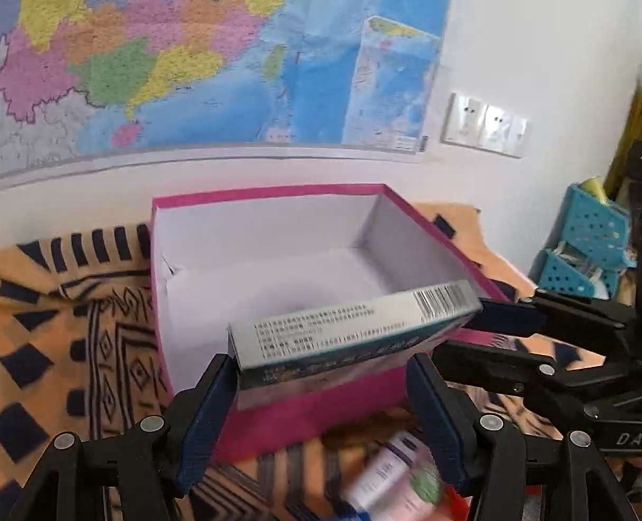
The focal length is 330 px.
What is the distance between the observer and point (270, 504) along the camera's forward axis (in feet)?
0.623

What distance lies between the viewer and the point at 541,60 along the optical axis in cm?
43.8

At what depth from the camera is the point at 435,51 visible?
0.376m

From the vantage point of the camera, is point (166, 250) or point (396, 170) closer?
point (166, 250)

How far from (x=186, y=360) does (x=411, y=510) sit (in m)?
0.235

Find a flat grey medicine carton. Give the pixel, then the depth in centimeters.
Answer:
(352,331), 12.4 centimeters

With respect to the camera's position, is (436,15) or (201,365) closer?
(201,365)

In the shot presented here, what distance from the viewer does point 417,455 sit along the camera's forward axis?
230 millimetres

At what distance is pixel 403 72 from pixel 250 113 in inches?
8.52

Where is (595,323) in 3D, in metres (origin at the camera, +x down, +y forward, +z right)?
(0.033, 0.130, 0.152)

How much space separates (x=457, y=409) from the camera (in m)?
0.080

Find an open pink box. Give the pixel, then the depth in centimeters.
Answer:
[194, 205], 32.5 centimeters

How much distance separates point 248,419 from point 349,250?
1.051ft

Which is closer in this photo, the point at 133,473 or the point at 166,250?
the point at 133,473

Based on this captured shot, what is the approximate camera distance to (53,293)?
28.9cm

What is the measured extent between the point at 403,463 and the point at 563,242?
0.887 meters

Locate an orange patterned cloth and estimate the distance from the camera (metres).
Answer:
(57, 379), 0.225 metres

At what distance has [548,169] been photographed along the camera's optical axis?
0.632 m

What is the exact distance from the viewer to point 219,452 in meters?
0.194

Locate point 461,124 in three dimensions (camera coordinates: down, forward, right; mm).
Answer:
(-224, 464, 227)
